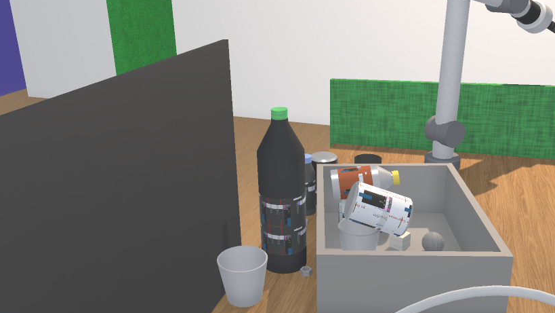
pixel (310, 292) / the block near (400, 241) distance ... 0.229 metres
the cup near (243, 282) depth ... 0.888 metres
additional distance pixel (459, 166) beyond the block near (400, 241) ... 0.404 metres
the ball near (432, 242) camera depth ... 1.033 metres
